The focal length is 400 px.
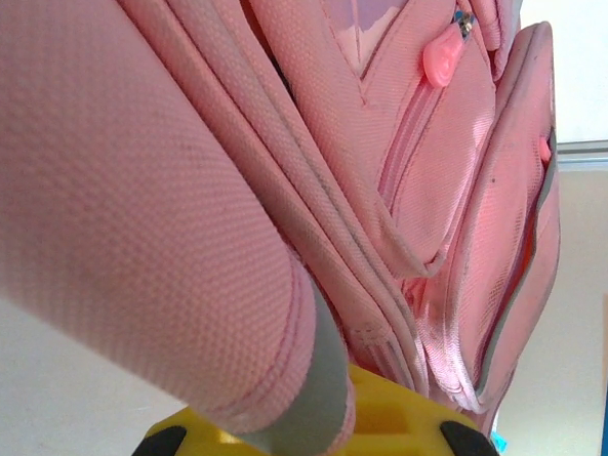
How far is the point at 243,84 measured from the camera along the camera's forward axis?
7.1cm

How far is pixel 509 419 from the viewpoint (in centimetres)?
65.8

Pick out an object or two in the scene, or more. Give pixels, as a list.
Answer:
- backpack (317, 375)

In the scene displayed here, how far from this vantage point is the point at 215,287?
5.2 centimetres

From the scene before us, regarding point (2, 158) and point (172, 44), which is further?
point (172, 44)

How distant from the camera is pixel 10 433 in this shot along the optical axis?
0.130 meters

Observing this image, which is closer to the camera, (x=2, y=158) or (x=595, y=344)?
(x=2, y=158)

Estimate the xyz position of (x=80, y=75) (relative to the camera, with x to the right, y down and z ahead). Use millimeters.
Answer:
(-25, -17, 44)

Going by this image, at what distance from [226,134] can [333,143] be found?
0.034 metres

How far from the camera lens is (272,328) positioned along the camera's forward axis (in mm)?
57

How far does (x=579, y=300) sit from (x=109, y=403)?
723mm

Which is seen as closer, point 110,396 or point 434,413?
point 434,413

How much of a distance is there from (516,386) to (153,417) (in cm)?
67.6

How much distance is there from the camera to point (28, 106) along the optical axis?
0.134 feet

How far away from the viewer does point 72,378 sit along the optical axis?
5.59 inches

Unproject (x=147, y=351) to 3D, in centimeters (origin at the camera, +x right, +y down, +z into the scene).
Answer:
(-1.9, 1.5, 4.9)

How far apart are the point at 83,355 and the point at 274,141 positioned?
0.387 feet

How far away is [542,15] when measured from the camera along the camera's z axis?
1.475ft
